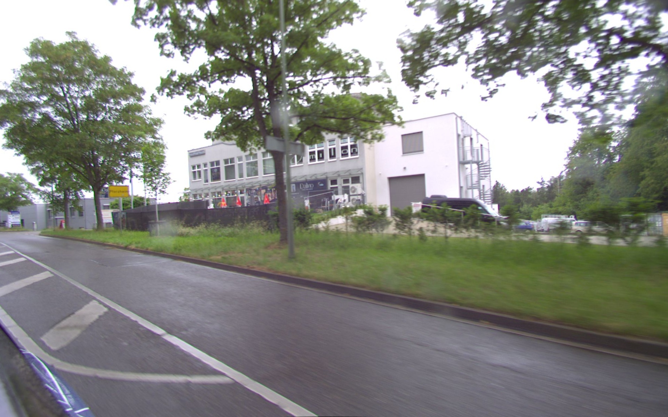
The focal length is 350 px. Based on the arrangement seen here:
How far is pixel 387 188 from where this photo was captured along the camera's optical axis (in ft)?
102

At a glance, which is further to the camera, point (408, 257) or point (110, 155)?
point (110, 155)

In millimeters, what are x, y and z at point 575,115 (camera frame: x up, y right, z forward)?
(2463, 6817, 9602)

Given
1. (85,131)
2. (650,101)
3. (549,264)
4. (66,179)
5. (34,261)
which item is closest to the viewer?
(549,264)

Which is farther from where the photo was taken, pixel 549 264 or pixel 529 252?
pixel 529 252

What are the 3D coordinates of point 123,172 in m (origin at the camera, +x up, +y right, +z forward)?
(2.29, -13.75, 23.22)

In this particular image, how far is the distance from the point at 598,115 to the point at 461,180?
19525mm

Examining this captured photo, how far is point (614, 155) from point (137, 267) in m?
74.1

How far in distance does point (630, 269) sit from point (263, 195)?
109ft

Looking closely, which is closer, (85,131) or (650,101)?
(650,101)

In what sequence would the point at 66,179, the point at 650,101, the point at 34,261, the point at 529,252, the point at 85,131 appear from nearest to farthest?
the point at 529,252, the point at 650,101, the point at 34,261, the point at 85,131, the point at 66,179

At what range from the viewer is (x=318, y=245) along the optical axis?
37.8ft

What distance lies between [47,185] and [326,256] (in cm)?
3644

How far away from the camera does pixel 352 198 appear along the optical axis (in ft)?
98.2

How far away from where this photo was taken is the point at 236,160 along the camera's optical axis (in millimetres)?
38996

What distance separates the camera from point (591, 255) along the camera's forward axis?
704 centimetres

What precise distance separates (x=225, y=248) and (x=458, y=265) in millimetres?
7313

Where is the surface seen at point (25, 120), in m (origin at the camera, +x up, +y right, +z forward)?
(5.02, -18.12, 20.72)

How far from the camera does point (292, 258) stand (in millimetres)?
8860

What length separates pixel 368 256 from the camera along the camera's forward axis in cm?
869

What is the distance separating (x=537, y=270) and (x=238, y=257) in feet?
24.6

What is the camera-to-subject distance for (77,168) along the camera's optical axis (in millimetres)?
27101

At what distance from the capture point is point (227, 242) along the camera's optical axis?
13726 millimetres
